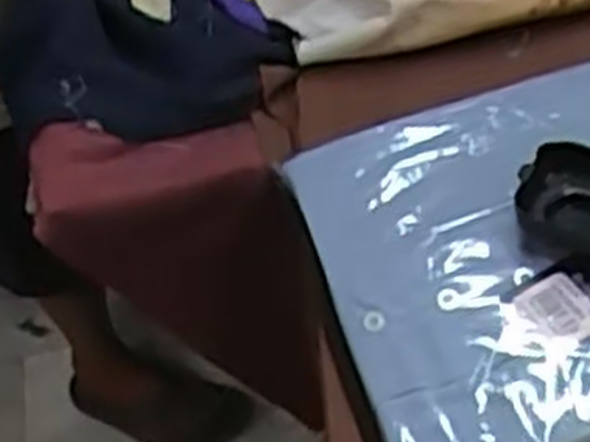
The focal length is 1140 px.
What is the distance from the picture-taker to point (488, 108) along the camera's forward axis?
617 mm

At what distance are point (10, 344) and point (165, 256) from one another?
1241mm

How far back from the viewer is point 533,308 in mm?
517

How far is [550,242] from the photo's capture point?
533mm

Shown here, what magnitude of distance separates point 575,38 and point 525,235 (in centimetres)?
19.8

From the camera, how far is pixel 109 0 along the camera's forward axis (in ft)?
2.675

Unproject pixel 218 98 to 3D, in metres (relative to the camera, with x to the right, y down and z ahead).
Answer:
(-0.047, -0.076, 0.714)

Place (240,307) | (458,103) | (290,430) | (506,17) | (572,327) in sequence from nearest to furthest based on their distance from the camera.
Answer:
(572,327), (458,103), (506,17), (240,307), (290,430)

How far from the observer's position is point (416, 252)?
0.553 meters

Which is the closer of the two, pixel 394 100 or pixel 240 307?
pixel 394 100

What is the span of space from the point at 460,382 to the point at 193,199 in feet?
0.829

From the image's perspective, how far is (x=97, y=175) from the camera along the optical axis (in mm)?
712

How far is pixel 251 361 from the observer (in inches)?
31.51

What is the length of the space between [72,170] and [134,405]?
102.5 cm

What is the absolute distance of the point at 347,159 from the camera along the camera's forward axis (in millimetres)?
604

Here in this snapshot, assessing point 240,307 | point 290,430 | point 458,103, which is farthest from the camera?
point 290,430

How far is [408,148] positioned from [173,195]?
16.5cm

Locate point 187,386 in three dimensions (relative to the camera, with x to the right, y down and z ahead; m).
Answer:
(-0.155, 0.241, 1.659)

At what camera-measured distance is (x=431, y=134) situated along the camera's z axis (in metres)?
0.608

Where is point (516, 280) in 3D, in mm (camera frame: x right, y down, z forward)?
(104, 28, 530)

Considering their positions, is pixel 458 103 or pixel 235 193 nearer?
pixel 458 103

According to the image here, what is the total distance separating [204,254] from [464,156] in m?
0.210

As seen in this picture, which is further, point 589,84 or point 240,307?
point 240,307
